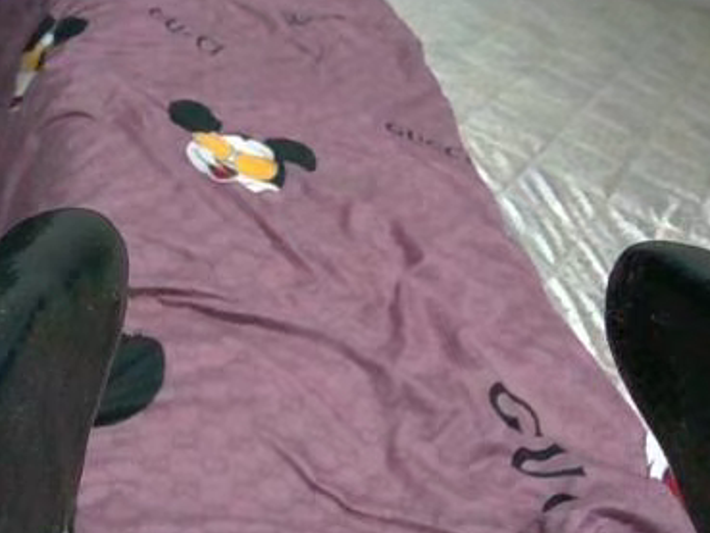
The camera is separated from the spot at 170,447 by 47.2 cm.
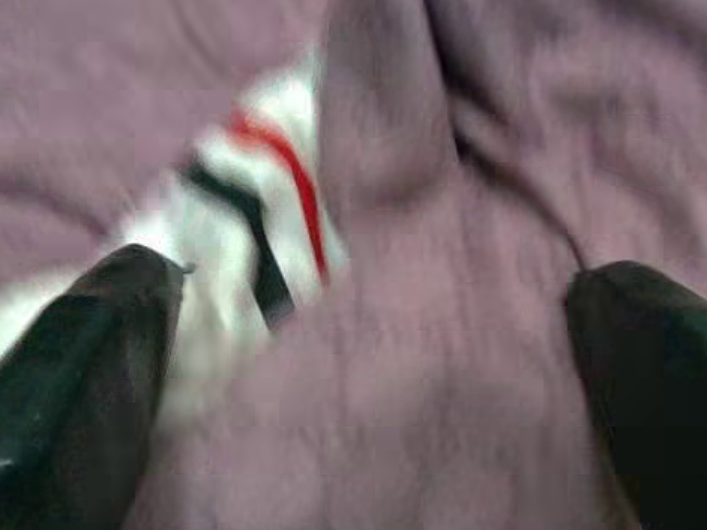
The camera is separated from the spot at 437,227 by 11.0 cm.
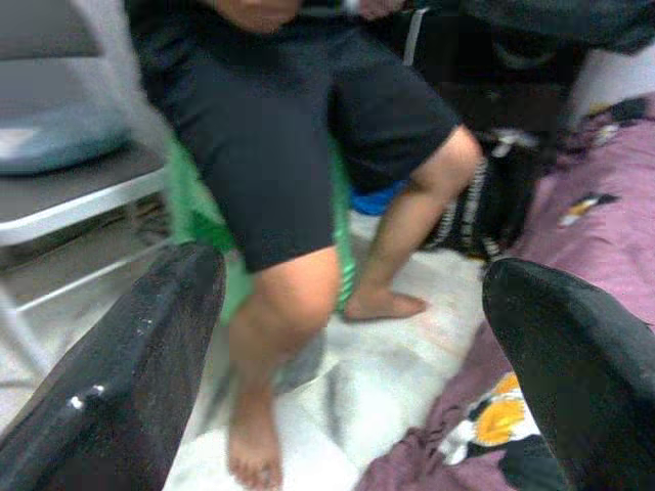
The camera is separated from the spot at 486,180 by 116.8 cm.
